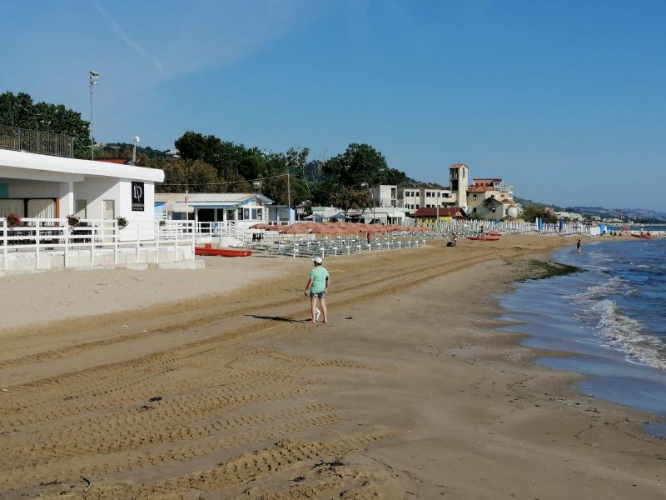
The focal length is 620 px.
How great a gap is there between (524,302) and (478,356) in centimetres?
974

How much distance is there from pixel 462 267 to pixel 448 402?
25992 mm

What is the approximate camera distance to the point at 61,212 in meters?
23.0

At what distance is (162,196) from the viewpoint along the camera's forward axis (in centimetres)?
5391

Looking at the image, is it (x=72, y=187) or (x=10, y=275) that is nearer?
(x=10, y=275)

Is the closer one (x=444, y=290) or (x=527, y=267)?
(x=444, y=290)

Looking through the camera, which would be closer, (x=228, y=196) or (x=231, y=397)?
(x=231, y=397)

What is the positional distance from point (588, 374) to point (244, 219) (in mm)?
43247

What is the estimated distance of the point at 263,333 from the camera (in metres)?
12.3

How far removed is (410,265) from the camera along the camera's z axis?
3142cm

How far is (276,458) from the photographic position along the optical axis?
555 centimetres

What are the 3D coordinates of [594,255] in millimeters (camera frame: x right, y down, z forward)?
(24547, 507, 58156)

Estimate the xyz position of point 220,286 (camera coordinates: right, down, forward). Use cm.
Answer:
(-348, 112, 1911)

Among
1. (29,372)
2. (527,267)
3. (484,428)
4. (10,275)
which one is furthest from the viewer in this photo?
(527,267)

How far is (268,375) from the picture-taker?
29.3ft

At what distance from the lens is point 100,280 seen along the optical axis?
17281 millimetres

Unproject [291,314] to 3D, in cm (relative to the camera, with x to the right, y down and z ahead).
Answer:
(-100, 156, 1498)

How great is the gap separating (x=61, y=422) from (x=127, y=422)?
0.69 m

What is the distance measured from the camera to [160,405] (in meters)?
7.20

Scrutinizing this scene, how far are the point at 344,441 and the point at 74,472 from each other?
8.12ft

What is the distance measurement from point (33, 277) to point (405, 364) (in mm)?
10966

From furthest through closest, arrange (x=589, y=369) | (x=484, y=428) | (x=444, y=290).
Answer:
(x=444, y=290)
(x=589, y=369)
(x=484, y=428)

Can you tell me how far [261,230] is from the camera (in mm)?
45250
